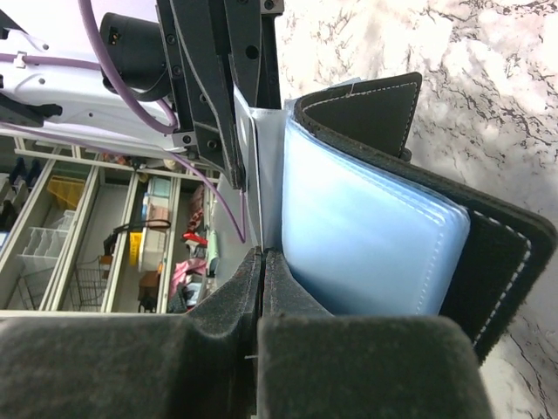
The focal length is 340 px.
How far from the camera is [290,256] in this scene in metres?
0.125

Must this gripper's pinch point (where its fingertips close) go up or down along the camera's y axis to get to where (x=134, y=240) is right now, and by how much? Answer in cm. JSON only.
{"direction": "down", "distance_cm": 17.9}

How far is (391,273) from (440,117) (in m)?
0.157

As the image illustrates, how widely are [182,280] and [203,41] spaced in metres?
2.239

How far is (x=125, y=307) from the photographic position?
230.5 cm

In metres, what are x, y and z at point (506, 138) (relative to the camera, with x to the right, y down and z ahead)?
(0.110, -0.036, 0.166)

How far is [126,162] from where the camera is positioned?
2644 millimetres

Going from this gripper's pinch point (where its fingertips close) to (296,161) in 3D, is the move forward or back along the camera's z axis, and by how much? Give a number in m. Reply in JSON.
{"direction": "back", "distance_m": 0.037}

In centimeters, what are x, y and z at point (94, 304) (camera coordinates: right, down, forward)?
(-124.0, 61.0, 224.3)

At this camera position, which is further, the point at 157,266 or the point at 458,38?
the point at 157,266

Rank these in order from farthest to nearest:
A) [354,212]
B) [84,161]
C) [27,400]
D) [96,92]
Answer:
[84,161]
[96,92]
[354,212]
[27,400]

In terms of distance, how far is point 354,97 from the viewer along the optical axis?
139 millimetres

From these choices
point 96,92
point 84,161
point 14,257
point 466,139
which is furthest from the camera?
point 84,161

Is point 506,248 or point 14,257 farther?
point 14,257

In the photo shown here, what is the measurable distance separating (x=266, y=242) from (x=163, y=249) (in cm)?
242.7

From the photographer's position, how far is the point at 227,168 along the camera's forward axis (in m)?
0.184

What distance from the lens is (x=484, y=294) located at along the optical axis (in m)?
0.078

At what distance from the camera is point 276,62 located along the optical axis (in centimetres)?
23.0

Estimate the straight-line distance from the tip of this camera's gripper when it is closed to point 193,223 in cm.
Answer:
302.0

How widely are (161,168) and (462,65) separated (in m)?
2.826

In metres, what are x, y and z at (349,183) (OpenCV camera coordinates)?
(0.018, -0.008, 0.094)

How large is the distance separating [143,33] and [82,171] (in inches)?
113.66

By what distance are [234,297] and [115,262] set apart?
2.426m

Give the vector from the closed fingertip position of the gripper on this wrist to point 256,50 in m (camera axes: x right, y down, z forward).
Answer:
(-0.009, -0.113, 0.048)

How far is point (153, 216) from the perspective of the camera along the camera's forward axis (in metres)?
2.568

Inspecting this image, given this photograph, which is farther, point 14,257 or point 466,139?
point 14,257

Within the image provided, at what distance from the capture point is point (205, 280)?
1.021m
